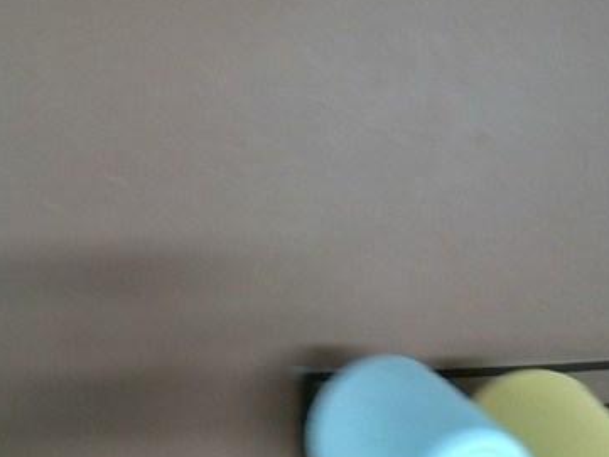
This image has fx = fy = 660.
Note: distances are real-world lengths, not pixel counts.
Q1. How much distance lies between pixel (363,233) and pixel (574,34), point to point? A rough figure will do. Say it as you would aloud.
A1. seven inches

Q2. Camera-to-pixel (68,39) range? A rough figure will do. Say it as you would aloud.
A2. fifteen inches

Q3. If I'm looking through this camera, how far away is pixel (56,7)? A rough figure will do. Say it as you would aloud.
A3. fifteen inches

Q4. How far does pixel (574,34) lie from the point of view of this shot? A rough figure will do. Say it as you would aloud.
A4. sixteen inches

Q5. Could you check if pixel (319,93) is closer to the camera than 30 inches?
A5. yep

